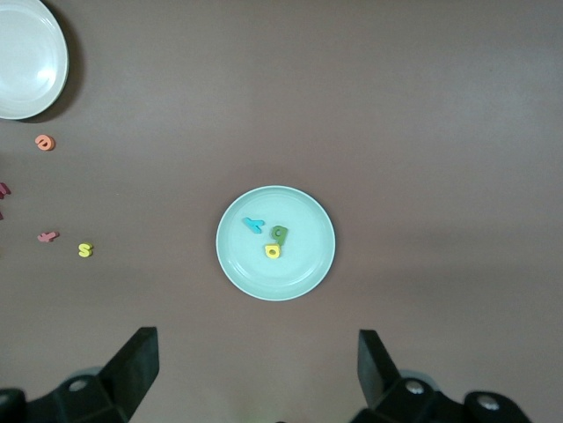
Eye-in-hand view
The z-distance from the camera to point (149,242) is 599 millimetres.
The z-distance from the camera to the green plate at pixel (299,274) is 592 millimetres.
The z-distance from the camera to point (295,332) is 620 millimetres.
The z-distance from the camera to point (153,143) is 567 millimetres.
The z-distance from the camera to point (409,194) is 566 millimetres.
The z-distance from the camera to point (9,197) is 592 millimetres.
